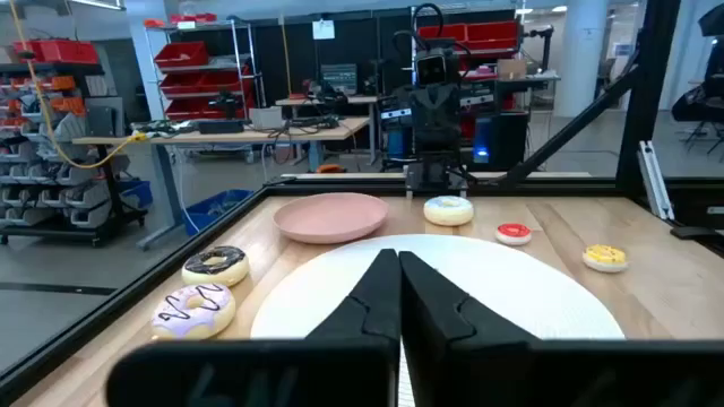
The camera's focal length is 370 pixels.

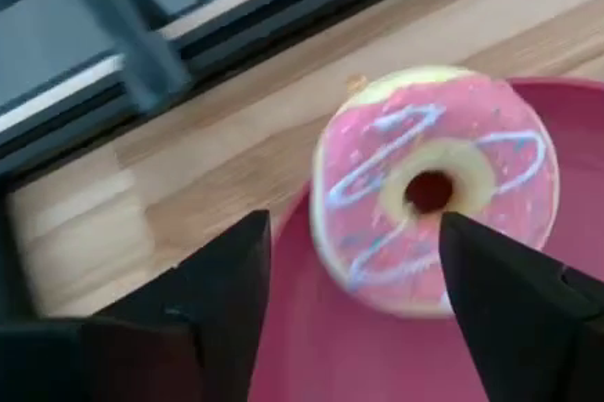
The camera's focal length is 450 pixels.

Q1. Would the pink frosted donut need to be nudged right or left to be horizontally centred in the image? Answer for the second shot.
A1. left

